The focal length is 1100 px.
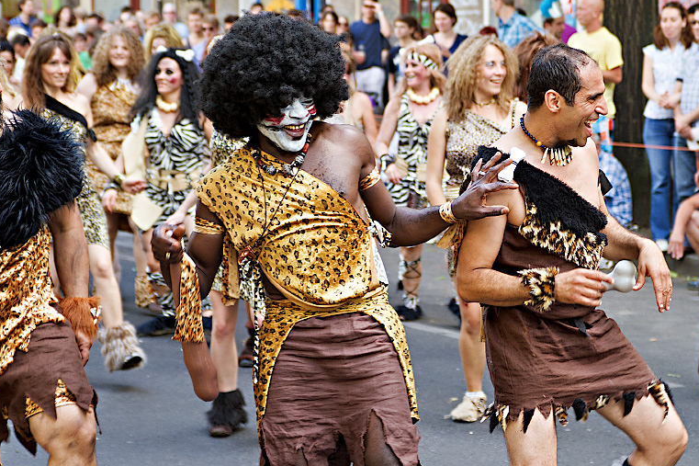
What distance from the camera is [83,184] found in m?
4.05

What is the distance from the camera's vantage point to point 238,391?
605 cm

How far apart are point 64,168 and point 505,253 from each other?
5.19ft

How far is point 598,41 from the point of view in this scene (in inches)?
449

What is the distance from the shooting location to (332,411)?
11.7ft

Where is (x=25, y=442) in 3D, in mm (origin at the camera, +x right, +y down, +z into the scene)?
(-1137, 734, 3863)

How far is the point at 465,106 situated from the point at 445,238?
275 cm

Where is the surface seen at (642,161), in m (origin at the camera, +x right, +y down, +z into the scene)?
(3.04, -0.74, 11.38)

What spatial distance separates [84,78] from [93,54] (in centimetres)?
38

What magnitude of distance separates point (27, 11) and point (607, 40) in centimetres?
1407

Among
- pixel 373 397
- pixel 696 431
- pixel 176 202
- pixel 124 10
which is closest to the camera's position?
pixel 373 397

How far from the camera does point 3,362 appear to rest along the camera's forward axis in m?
3.68

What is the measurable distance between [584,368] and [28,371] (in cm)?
187

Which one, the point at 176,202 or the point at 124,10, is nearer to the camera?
the point at 176,202

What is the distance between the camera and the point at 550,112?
377cm

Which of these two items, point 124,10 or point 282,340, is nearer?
point 282,340

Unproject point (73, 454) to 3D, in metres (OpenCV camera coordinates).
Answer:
(-0.91, 0.73, 3.62)

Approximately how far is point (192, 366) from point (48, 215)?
77 cm

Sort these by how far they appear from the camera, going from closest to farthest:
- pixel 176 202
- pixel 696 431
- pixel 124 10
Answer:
pixel 696 431, pixel 176 202, pixel 124 10

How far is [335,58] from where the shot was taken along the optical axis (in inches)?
146

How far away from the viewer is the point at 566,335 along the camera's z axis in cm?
378

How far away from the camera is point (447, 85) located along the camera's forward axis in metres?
6.61
